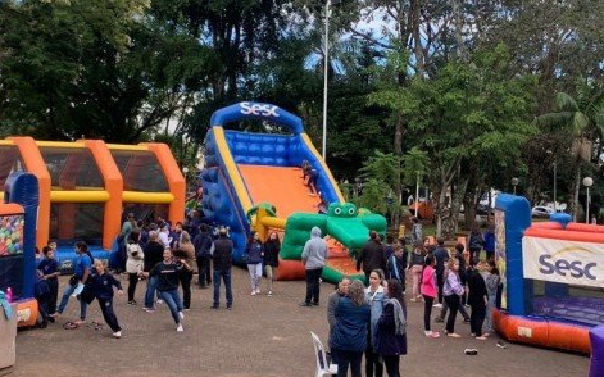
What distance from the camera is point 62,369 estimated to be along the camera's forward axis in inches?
431

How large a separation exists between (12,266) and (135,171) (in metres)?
9.53

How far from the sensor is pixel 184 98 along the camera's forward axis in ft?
144

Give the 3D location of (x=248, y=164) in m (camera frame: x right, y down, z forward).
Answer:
(-1.62, -0.72, 25.22)

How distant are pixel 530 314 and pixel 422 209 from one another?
24.3m

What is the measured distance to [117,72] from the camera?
40346 millimetres

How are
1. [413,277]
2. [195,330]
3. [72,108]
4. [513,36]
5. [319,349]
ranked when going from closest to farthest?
[319,349], [195,330], [413,277], [513,36], [72,108]

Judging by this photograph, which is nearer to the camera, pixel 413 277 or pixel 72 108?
pixel 413 277

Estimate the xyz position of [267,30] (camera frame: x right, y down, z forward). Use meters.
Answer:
(-1.74, -8.03, 42.15)

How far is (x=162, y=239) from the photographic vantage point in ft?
60.6

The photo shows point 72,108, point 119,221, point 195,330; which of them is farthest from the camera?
point 72,108

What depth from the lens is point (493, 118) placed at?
97.3ft

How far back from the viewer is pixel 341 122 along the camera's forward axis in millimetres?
40272

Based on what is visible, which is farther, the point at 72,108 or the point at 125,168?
the point at 72,108

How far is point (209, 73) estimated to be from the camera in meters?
40.4

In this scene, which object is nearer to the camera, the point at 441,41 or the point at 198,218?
the point at 198,218

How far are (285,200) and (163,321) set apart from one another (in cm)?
977

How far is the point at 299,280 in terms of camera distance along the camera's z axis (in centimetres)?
2027

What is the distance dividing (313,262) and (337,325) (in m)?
6.65

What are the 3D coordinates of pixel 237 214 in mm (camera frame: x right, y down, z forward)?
(-1732, 710, 22733)

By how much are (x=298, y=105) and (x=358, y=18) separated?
6.37 meters

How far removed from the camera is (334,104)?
40.2 metres

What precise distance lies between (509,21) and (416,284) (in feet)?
68.0
